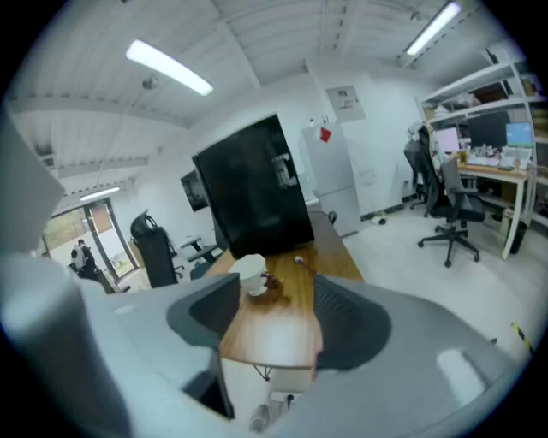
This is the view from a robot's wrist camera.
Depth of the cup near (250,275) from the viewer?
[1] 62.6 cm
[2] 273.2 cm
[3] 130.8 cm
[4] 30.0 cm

4

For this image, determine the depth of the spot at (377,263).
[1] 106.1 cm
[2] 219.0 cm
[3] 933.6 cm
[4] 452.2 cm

1

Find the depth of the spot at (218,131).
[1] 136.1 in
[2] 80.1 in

2

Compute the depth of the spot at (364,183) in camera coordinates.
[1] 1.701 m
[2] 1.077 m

1

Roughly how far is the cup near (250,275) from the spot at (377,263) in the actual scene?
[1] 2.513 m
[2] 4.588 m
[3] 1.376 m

3

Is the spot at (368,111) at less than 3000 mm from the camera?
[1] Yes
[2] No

1

